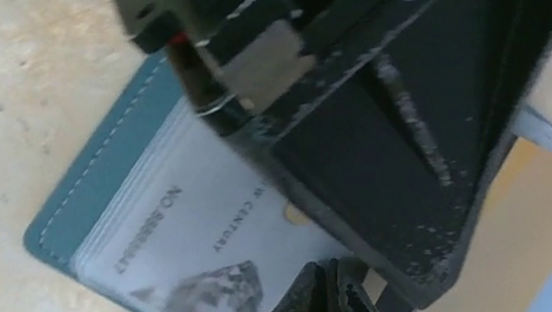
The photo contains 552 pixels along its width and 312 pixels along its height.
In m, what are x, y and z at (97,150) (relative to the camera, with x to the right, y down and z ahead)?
(-0.043, -0.001, 0.150)

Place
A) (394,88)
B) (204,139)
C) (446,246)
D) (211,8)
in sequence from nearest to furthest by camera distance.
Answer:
(211,8)
(394,88)
(446,246)
(204,139)

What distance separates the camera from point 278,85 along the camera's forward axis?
0.07m

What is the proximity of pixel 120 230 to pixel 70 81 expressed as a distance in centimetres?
3.8

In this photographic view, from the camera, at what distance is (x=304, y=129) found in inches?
3.78

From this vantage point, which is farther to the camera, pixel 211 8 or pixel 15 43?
pixel 15 43

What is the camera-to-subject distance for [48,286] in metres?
0.16

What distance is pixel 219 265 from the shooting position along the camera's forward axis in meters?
0.15

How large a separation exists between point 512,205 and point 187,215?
89mm

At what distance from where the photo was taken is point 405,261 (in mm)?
123

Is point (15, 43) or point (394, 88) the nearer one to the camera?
point (394, 88)

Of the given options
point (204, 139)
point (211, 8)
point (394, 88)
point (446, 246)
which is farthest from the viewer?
point (204, 139)

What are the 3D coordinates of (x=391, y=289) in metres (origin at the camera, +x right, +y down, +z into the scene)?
(0.029, 0.033, 0.144)

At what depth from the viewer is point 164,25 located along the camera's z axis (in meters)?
0.08

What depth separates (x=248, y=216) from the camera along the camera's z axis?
0.15 meters

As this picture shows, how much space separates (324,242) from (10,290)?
8.1 centimetres

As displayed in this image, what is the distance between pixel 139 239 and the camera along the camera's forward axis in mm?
154

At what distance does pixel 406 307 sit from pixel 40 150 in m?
0.10

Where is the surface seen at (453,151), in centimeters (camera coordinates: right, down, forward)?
(3.5, -0.1, 11.3)

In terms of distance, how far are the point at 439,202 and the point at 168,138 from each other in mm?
68

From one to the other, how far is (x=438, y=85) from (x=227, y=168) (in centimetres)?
6.4

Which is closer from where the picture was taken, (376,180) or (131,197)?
(376,180)

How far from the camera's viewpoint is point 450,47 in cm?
10.0
